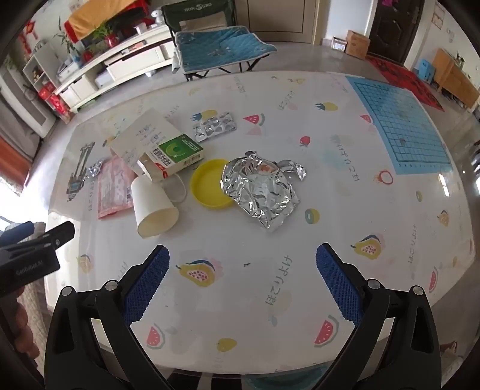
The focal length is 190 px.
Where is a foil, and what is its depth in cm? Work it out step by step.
Pixel: (255, 182)
Edge pixels: (237, 158), (294, 206)
Span in pixels = √((294 - 237)² + (206 - 158)²) = 75 px
True span ≈ 11.8 cm
Depth = focal length · true span / span in pixels = 190 · 11.8 / 75 = 29.9 cm
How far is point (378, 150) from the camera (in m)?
0.323
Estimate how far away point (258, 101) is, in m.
0.391
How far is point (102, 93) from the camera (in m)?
1.252
